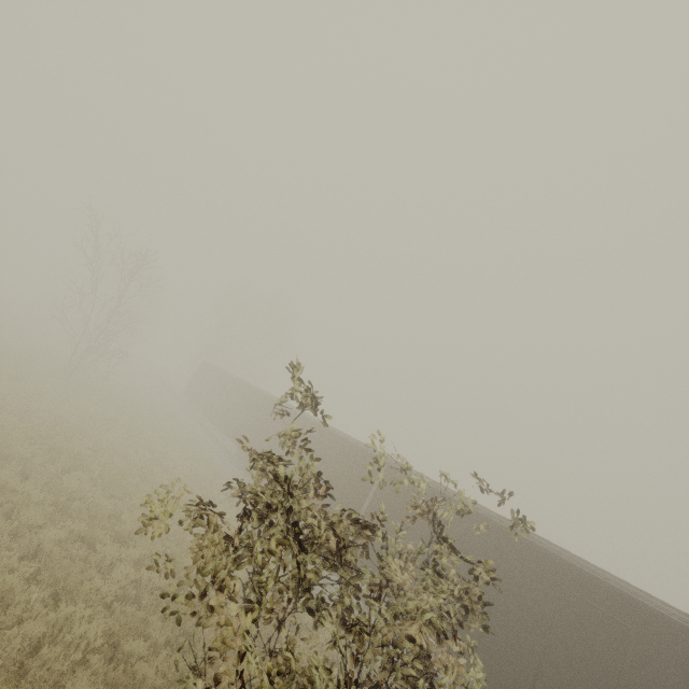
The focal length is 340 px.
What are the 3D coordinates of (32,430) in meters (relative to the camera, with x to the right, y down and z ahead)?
(-10.76, 2.95, 11.89)

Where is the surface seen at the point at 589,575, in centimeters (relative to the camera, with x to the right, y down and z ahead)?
(585, 551, 823)

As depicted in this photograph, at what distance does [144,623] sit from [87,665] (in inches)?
49.3

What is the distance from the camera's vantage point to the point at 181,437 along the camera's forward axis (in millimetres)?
22438

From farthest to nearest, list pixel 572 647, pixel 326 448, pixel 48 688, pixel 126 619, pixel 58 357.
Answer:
pixel 58 357 → pixel 326 448 → pixel 572 647 → pixel 126 619 → pixel 48 688

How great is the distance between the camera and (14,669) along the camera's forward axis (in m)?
5.10

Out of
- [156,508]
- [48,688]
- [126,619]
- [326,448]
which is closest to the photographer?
[156,508]

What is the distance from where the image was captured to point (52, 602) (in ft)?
20.9

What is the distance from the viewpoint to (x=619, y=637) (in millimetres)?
7449

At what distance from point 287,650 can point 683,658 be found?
8.36 m

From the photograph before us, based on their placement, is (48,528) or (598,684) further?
(48,528)

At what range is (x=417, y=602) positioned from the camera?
3750 mm

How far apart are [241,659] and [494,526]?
9.57 metres

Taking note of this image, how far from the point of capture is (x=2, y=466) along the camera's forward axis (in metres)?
9.59

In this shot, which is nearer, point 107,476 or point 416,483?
point 416,483

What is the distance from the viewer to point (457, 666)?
157 inches

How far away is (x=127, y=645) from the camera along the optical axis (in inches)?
244

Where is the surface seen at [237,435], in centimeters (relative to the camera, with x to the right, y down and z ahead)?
(-705, 599, 2267)

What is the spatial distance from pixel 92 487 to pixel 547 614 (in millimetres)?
13408

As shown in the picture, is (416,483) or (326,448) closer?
(416,483)

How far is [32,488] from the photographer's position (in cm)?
870

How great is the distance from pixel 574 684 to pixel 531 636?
40.3 inches

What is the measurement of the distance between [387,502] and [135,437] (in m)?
14.0
